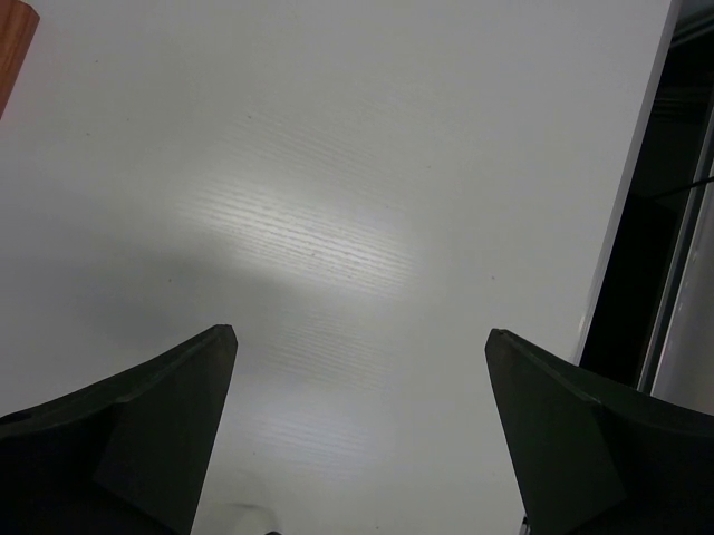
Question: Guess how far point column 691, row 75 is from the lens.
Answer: roughly 62.2 cm

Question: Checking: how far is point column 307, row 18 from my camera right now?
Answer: roughly 33.8 cm

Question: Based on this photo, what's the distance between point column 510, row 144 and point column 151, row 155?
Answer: roughly 30.4 cm

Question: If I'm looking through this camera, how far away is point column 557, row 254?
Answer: roughly 43.2 cm

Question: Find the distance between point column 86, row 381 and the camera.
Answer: roughly 31.0 cm

